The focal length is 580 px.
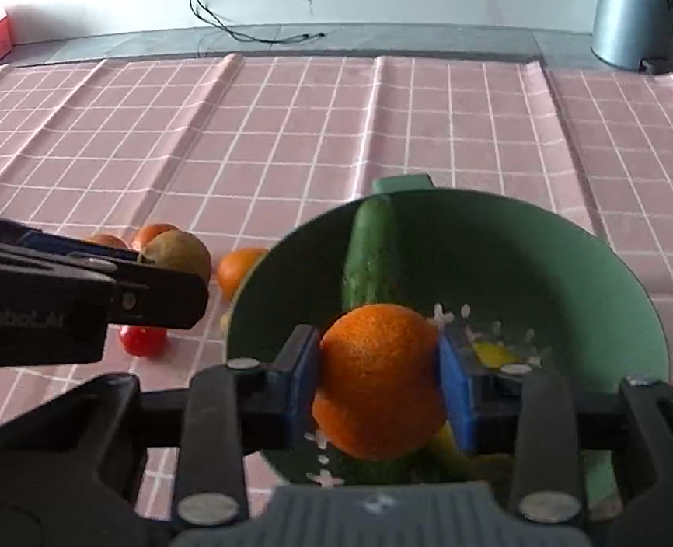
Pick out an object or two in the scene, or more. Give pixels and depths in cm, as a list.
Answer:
- orange (378, 381): 13.6 cm
- green bowl (614, 292): 26.5 cm

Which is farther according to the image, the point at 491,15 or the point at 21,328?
the point at 491,15

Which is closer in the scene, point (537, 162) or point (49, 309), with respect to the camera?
point (49, 309)

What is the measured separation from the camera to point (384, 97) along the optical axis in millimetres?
545

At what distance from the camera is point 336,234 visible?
1.001 ft

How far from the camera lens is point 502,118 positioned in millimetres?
507

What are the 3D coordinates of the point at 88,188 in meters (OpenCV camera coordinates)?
(-0.214, -0.068, 0.466)

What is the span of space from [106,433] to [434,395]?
0.083 meters

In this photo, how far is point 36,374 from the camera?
332mm

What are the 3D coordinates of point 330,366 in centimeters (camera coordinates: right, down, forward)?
(-0.2, 2.2, 14.0)

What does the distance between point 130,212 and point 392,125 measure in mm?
238

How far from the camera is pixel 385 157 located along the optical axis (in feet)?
1.548

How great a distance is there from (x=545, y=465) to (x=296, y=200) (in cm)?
38.5

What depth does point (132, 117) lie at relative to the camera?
0.549 metres

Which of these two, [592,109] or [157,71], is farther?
[157,71]

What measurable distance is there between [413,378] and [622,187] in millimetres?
371

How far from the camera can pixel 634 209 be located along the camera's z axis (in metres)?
0.408

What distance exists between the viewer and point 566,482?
6.3cm
